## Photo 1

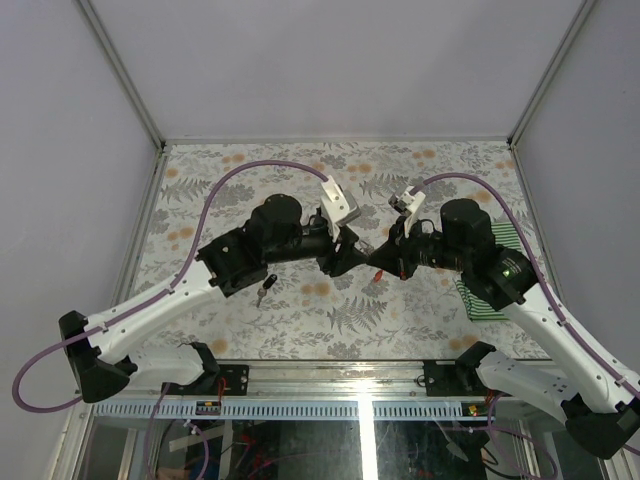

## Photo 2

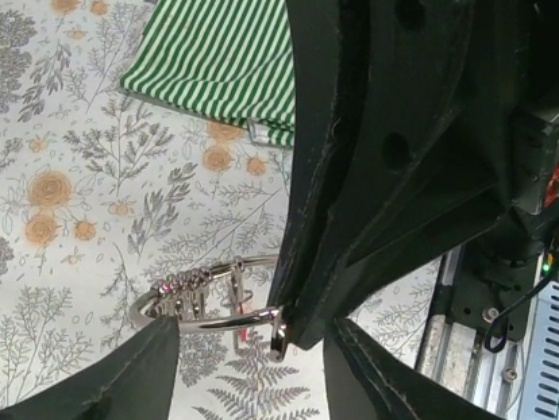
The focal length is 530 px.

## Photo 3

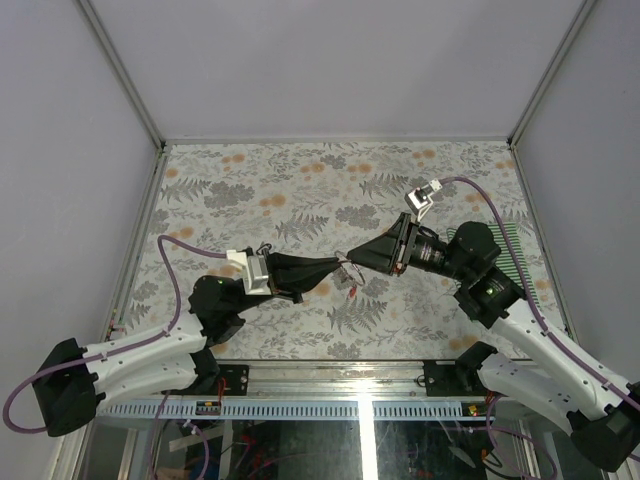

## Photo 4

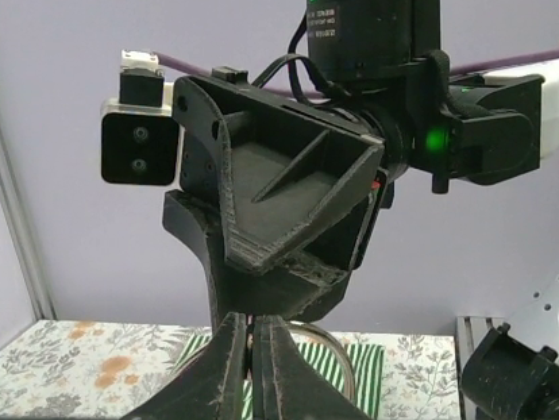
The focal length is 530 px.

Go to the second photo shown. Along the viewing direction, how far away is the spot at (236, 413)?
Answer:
40.9 centimetres
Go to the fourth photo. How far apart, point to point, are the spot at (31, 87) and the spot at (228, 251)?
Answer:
80.5 centimetres
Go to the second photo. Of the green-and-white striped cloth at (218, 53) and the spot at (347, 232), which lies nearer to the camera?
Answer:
the spot at (347, 232)
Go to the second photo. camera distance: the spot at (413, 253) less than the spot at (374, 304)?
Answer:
yes
